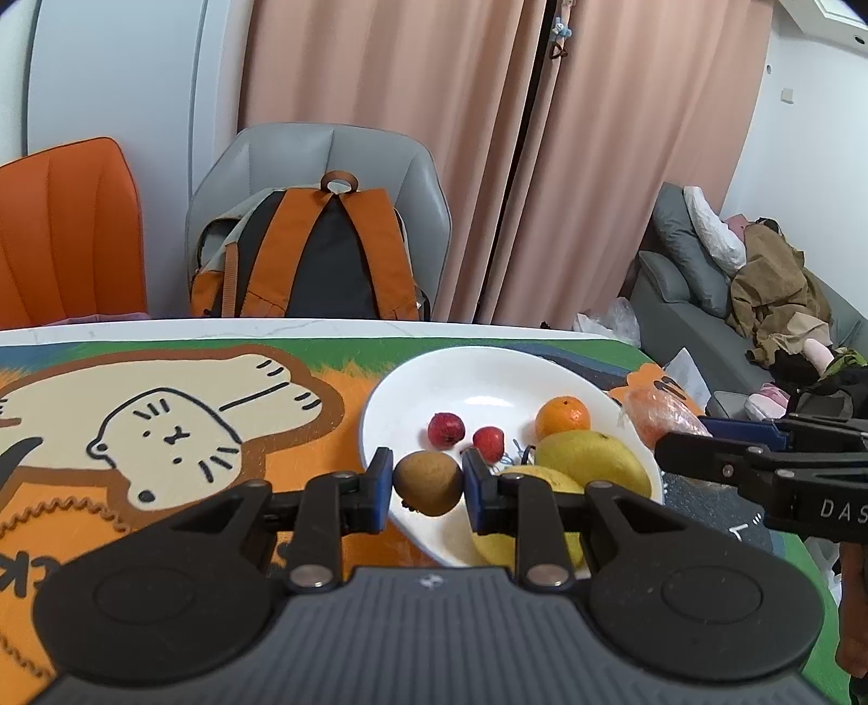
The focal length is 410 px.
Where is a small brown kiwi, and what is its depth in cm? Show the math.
Position in the image: (426, 478)
Edges: (409, 454), (450, 509)
Apparent size = √((450 - 409)² + (509 - 454)²) = 69 px
Actual size ≈ 2.3 cm
Distance from the camera = focal length × actual size / apparent size = 410 × 2.3 / 69 = 13.7 cm
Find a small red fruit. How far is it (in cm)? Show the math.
Position in the image: (444, 429)
Edges: (429, 440), (460, 418)
Apparent size = √((460 - 429)² + (440 - 418)²) = 38 px
Actual size ≈ 2.6 cm
Distance from the camera = focal length × actual size / apparent size = 410 × 2.6 / 38 = 28.1 cm
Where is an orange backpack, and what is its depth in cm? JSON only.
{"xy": [297, 253], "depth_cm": 57.1}
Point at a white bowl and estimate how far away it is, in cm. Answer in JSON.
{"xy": [498, 388], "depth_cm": 32.2}
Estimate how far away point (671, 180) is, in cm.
166.7
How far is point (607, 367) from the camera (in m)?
0.43
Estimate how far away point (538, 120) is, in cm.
128.7
